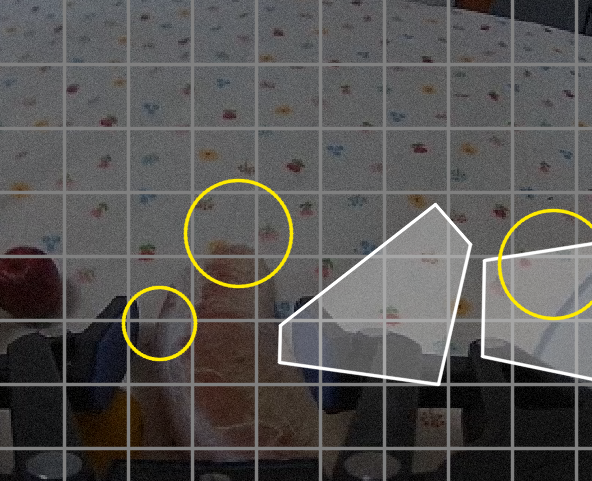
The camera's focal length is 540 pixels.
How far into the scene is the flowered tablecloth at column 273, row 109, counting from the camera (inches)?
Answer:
10.0 inches.
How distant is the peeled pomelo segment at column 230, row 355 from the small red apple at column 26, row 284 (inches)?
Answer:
2.8 inches.
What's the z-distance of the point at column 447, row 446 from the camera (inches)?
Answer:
5.8 inches.
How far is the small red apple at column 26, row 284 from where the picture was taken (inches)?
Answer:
6.3 inches.
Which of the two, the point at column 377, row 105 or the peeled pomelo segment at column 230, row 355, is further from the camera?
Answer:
The point at column 377, row 105.
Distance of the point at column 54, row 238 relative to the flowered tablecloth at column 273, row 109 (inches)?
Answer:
4.7 inches.
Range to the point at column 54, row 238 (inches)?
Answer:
7.6 inches.
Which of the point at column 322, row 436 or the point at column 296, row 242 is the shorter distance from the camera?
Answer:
The point at column 322, row 436.
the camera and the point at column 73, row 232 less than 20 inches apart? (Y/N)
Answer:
Y.
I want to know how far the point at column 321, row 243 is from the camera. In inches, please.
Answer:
7.9 inches.
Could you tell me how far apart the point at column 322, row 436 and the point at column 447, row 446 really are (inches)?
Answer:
1.5 inches.
